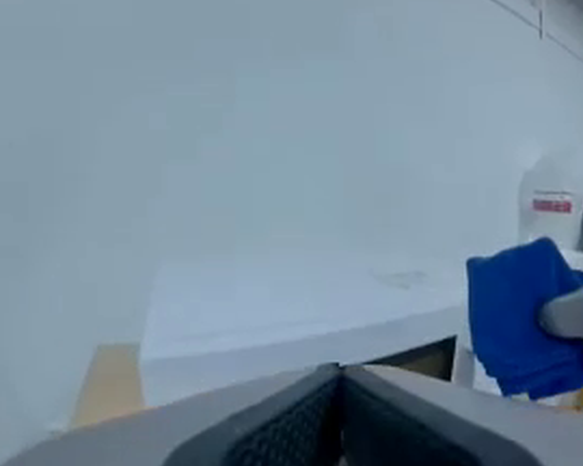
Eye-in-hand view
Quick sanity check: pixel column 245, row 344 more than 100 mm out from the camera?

yes

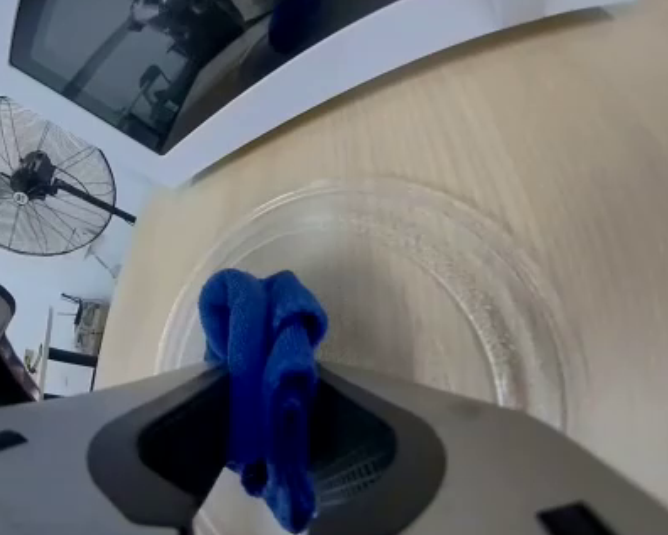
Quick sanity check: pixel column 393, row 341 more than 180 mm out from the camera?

no

